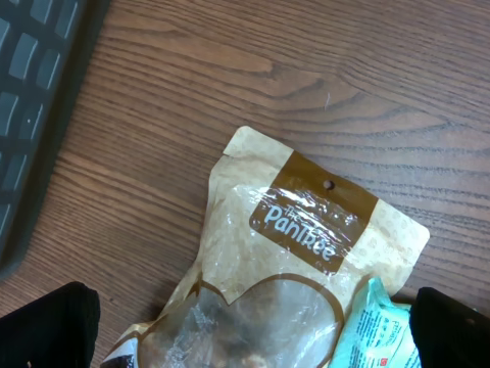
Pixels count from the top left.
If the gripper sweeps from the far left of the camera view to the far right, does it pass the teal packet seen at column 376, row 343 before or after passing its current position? After
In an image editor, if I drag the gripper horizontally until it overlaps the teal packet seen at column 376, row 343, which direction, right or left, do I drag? Right
